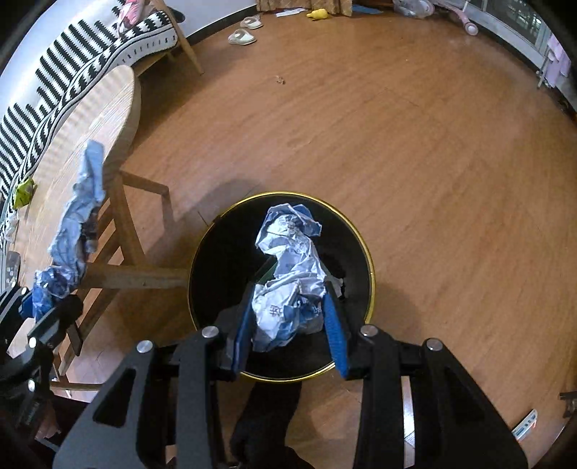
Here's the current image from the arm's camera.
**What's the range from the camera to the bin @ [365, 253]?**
0.252 m

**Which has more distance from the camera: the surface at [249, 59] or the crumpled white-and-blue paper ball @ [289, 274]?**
the surface at [249, 59]

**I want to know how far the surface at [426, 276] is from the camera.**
0.456 m

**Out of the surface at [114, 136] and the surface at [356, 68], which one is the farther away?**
the surface at [356, 68]

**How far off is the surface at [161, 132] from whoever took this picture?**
0.802 m

